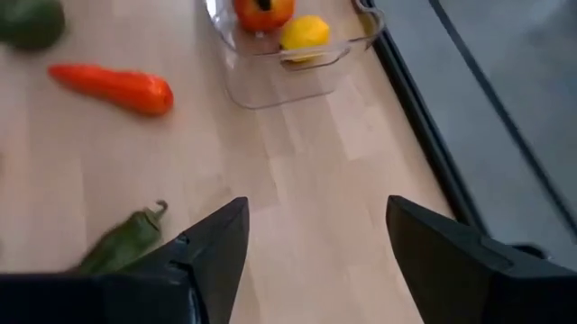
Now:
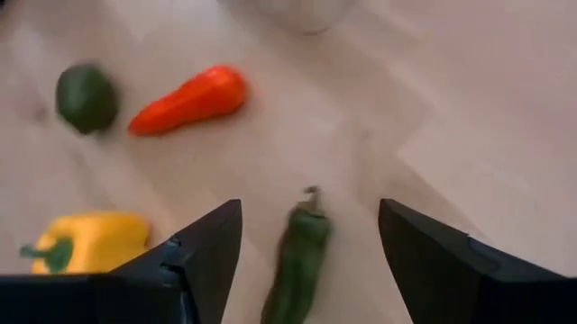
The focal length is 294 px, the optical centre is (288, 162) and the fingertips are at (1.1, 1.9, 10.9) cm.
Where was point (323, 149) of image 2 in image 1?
[191, 182]
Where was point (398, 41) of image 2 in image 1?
[285, 147]
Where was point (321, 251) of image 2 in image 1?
[136, 253]
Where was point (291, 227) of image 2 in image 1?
[126, 224]
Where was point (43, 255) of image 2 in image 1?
out of view
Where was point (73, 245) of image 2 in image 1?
out of view
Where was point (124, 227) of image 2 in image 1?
out of view
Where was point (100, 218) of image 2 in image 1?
out of view
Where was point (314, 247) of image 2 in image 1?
[133, 246]
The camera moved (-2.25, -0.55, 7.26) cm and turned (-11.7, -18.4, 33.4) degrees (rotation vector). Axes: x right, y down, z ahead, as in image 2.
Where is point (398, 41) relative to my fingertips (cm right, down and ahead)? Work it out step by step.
Same point in image 1: (285, 147)
Lens distortion: small
Without the rotation = (285, 147) rotated by (11.7, 18.4, -33.4) degrees = (352, 62)
Parallax in x = 352 - 398 = -46 px
Pixels from centre = 352 - 288 = 64 px
Depth = (focal length × move right - pixels from centre × move ahead) / parallax = (294 × (-2.25) - 64 × 7.26) / (-46) = (-661.5 - 464.64) / (-46) = -1126.14 / (-46) = 24.5 cm
Right of the camera = (x - centre x) × depth / focal length = (398 - 288) × 24.5 / 294 = 9.2 cm
Down from the camera = (y - centre y) × depth / focal length = (41 - 162) × 24.5 / 294 = -10.1 cm
From the fingertips = (right, down, depth) - fingertips = (9.2, -10.1, 24.5) - (1.1, 1.9, 10.9) = (8.1, -12.0, 13.6) cm
Would the fingertips close on that exact spot? no
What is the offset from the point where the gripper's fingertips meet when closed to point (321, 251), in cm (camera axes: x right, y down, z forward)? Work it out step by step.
Same point in image 1: (136, 253)
Lens distortion: small
Without the rotation = (136, 253) rotated by (11.7, 18.4, -33.4) degrees = (290, 223)
Parallax in x = 290 - 321 = -31 px
Pixels from centre = 290 - 288 = 2 px
Depth = (focal length × move right - pixels from centre × move ahead) / parallax = (294 × (-2.25) - 2 × 7.26) / (-31) = (-661.5 - 14.52) / (-31) = -676.02 / (-31) = 21.8 cm
Right of the camera = (x - centre x) × depth / focal length = (321 - 288) × 21.8 / 294 = 2.4 cm
Down from the camera = (y - centre y) × depth / focal length = (251 - 162) × 21.8 / 294 = 6.6 cm
From the fingertips = (right, down, depth) - fingertips = (2.4, 6.6, 21.8) - (1.1, 1.9, 10.9) = (1.3, 4.7, 10.9) cm
Would the fingertips close on that exact spot? no
